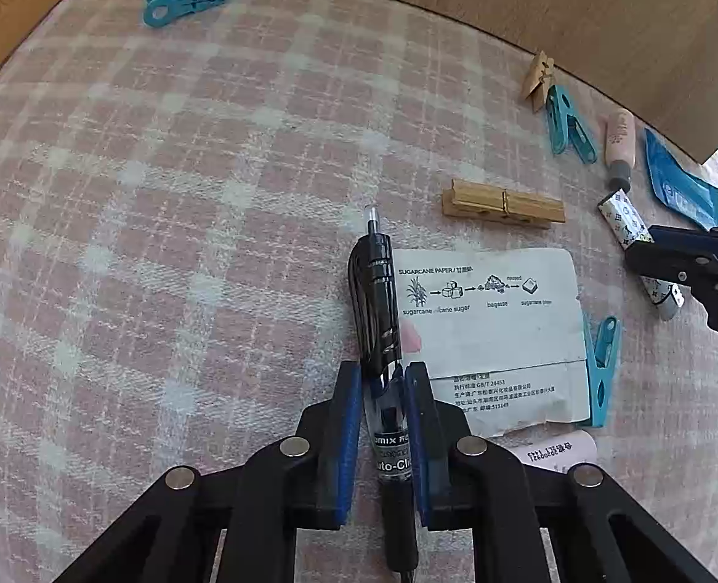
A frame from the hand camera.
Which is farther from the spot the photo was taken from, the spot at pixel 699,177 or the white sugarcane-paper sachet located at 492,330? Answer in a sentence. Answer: Of the spot at pixel 699,177 and the white sugarcane-paper sachet located at 492,330, the more remote from the camera is the spot at pixel 699,177.
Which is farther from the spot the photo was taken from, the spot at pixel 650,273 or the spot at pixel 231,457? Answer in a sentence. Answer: Of the spot at pixel 650,273 and the spot at pixel 231,457, the more remote from the camera is the spot at pixel 650,273.
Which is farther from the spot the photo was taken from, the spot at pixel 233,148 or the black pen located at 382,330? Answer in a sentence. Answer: Of the spot at pixel 233,148 and the black pen located at 382,330, the more remote from the camera is the spot at pixel 233,148.
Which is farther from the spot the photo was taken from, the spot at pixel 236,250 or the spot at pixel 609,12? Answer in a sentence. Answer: Of the spot at pixel 236,250 and the spot at pixel 609,12, the more remote from the camera is the spot at pixel 609,12.
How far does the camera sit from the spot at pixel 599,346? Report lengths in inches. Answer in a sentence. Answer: The camera sees the spot at pixel 599,346 at a depth of 5.9 inches.
